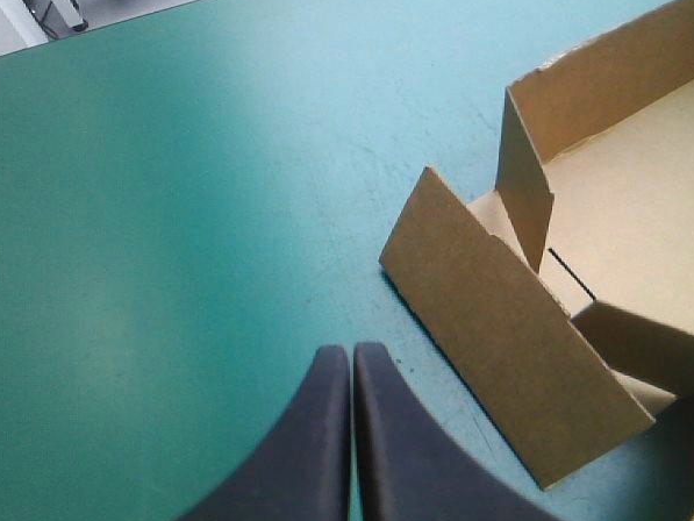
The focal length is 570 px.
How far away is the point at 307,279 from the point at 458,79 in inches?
9.32

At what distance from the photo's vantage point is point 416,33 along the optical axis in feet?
1.819

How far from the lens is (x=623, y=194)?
0.429 metres

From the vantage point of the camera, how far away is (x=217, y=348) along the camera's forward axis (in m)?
0.416

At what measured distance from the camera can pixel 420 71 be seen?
1.737 feet

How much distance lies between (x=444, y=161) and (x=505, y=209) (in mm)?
75

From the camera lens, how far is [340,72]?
21.29 inches

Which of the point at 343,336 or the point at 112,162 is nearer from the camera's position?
the point at 343,336

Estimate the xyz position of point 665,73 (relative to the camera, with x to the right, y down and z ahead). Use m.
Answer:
(0.244, -0.143, 0.441)

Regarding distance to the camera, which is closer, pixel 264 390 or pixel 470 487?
pixel 470 487

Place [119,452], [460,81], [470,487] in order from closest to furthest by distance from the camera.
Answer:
1. [470,487]
2. [119,452]
3. [460,81]

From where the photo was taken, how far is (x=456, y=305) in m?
0.366

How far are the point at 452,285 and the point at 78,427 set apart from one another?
0.889 ft

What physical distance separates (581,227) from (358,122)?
207 mm

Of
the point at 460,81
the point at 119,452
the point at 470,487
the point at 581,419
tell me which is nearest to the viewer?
the point at 470,487

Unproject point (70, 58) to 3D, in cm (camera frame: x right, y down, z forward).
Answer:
(-29.0, -21.2, 59.8)

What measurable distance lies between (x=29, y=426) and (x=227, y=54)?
377mm

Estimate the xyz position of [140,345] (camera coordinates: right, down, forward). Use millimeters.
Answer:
(-151, 62, 425)

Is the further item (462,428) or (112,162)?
(112,162)

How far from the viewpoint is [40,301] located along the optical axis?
0.454 meters

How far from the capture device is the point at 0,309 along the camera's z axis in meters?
0.455

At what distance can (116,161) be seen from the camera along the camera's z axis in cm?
51.8

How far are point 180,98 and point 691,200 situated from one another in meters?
0.443
